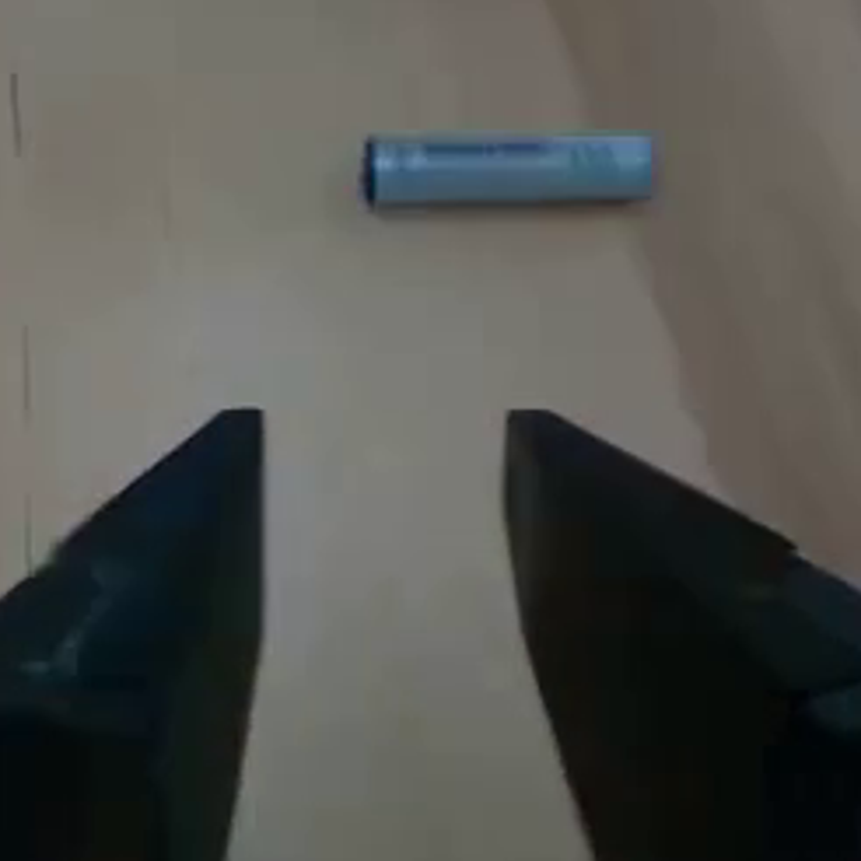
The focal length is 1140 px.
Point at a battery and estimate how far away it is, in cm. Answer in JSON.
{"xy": [502, 169], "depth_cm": 17.3}
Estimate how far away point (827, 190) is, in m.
0.173
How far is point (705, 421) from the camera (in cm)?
16.0
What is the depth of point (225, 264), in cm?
17.7
